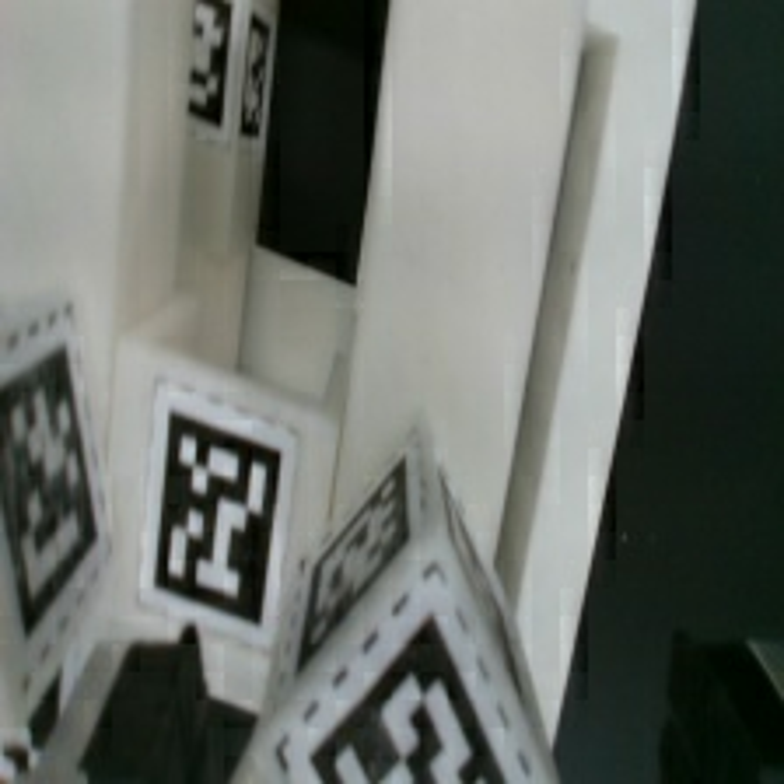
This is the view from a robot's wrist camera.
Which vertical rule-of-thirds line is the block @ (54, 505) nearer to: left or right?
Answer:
left
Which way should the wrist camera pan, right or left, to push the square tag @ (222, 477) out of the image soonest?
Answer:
right
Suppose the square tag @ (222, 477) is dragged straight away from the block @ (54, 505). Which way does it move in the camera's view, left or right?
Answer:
right
